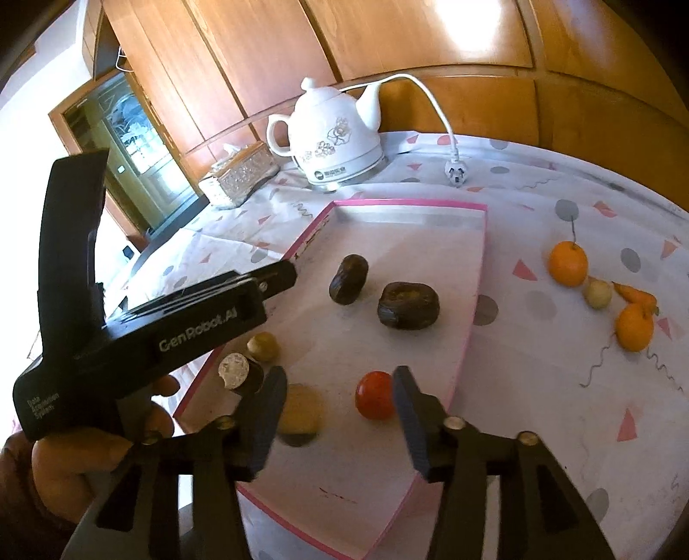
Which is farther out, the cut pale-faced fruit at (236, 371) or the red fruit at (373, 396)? The cut pale-faced fruit
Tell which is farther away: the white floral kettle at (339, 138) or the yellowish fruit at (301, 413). The white floral kettle
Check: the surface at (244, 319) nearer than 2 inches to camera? No
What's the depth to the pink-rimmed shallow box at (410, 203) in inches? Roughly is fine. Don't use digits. Ten inches
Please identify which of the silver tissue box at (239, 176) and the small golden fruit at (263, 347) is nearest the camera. The small golden fruit
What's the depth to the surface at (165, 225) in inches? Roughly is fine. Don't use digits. One hundred eighteen inches
